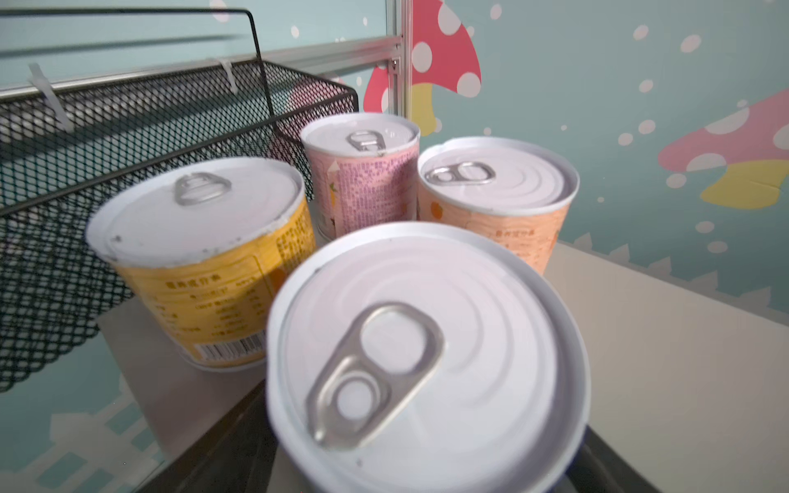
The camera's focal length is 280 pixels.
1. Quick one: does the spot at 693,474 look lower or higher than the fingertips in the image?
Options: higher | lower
lower
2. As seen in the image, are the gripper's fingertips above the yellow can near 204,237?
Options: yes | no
no
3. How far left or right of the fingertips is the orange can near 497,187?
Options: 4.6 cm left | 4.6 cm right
4.6 cm right
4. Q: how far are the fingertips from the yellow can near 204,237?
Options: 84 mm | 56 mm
84 mm
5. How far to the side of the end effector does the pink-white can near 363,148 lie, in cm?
1.9 cm left
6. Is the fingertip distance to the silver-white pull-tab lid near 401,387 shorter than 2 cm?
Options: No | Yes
No
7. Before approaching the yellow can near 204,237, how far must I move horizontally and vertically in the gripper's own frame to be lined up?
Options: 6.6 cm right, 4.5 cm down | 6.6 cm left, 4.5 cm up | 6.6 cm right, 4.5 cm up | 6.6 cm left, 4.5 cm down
6.6 cm left, 4.5 cm up
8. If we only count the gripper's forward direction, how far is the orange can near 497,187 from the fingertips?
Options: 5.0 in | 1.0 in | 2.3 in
2.3 in
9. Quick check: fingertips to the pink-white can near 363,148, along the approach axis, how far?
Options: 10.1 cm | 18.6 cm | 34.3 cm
10.1 cm
